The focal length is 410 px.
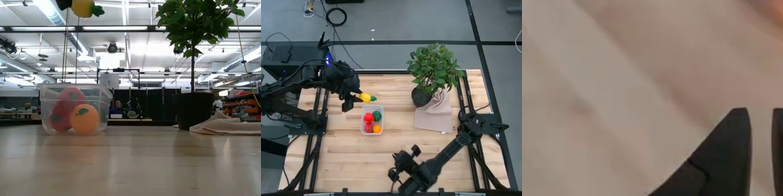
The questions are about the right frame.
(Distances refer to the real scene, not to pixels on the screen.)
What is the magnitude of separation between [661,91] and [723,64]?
0.165 feet

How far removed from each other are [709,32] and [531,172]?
0.161 metres

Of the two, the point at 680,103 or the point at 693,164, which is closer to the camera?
the point at 693,164

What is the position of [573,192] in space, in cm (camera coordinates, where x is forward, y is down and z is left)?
(28.6, 6.0, 4.9)

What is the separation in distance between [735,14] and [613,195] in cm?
16.4

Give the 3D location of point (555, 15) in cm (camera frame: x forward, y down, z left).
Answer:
(36.0, -7.0, 7.9)

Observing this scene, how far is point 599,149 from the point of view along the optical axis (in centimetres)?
29.6

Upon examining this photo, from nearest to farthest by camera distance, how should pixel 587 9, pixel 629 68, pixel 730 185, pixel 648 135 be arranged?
1. pixel 730 185
2. pixel 648 135
3. pixel 629 68
4. pixel 587 9

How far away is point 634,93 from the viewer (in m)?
0.310

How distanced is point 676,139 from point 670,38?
8.4cm

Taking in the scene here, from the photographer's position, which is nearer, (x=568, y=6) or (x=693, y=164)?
(x=693, y=164)

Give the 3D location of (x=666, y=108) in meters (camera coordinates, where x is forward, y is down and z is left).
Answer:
(0.300, 0.007, -0.011)

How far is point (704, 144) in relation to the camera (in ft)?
0.269

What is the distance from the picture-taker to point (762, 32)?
312 mm

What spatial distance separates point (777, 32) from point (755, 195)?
0.127m

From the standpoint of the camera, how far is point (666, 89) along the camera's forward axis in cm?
30.7

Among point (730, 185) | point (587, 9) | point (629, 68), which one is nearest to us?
point (730, 185)

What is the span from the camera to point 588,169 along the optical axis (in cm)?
29.1

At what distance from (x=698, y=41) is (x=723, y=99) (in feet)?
0.180

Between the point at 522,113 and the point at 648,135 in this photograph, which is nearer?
the point at 648,135

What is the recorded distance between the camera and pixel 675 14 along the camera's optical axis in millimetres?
337

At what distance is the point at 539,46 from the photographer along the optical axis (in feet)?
1.143

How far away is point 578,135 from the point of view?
0.304m
